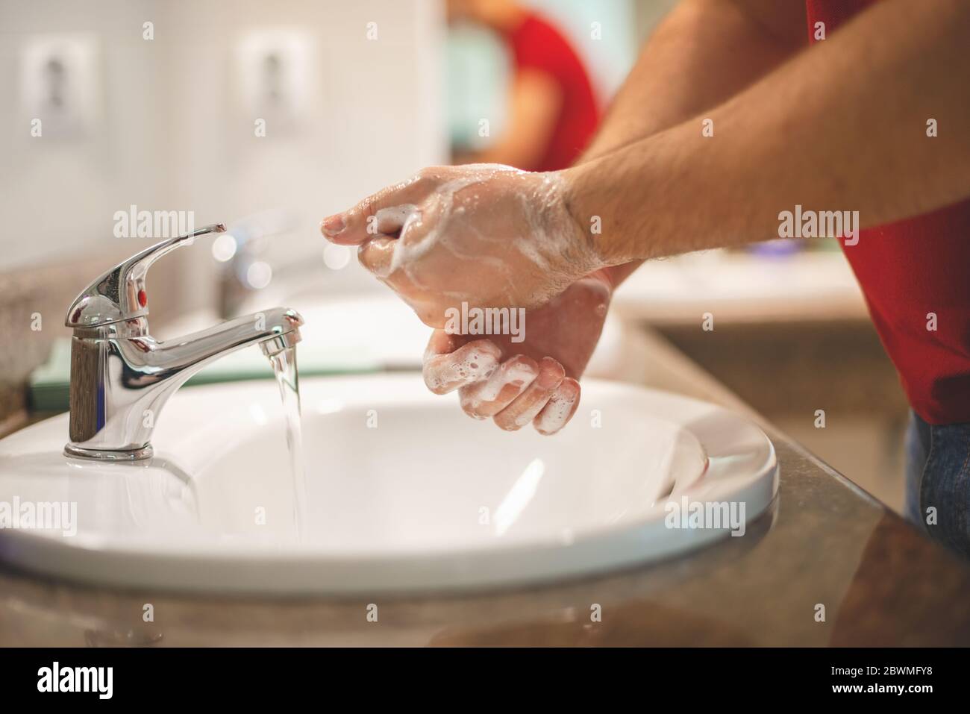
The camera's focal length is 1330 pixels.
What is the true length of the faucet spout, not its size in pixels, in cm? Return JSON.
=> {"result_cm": 15.0}
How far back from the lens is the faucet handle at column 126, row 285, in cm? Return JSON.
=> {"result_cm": 75.9}
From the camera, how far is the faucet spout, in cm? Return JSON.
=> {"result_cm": 76.2}
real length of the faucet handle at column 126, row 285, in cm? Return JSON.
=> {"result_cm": 10.5}
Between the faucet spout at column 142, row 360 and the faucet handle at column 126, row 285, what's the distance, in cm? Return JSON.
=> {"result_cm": 4.4}
